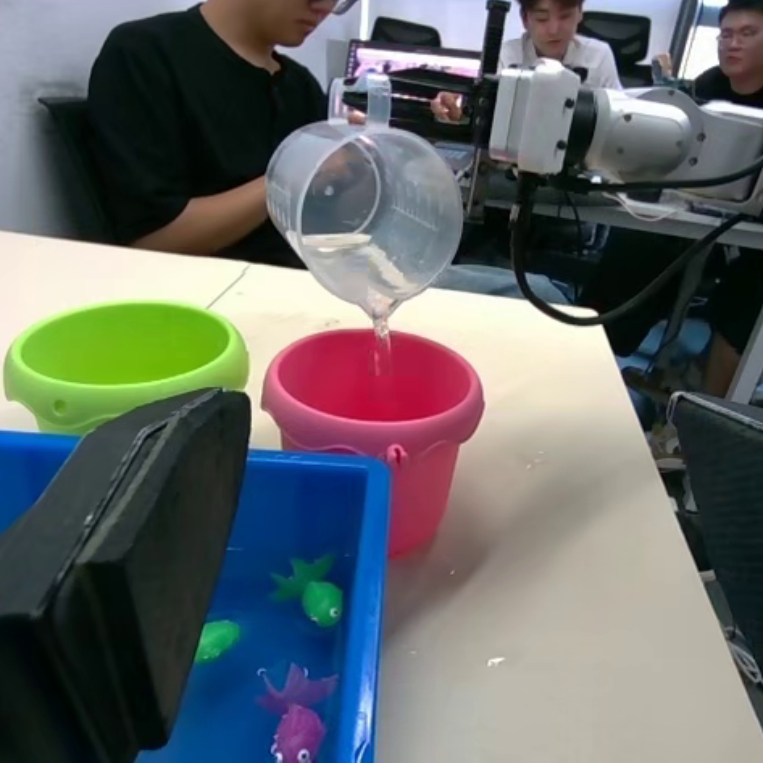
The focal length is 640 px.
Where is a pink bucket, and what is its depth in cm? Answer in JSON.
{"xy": [410, 433], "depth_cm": 30.8}
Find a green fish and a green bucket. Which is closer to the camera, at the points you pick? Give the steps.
Green fish: pixel (321, 597), depth ≈ 29.0 cm
Green bucket: pixel (92, 363), depth ≈ 37.7 cm
Compare the depths: 29.0 < 37.7
Closer to the camera: green fish
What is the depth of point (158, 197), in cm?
90.0
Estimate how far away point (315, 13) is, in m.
0.942
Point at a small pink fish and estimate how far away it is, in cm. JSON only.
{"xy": [300, 731], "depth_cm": 23.7}
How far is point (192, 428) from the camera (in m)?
0.076
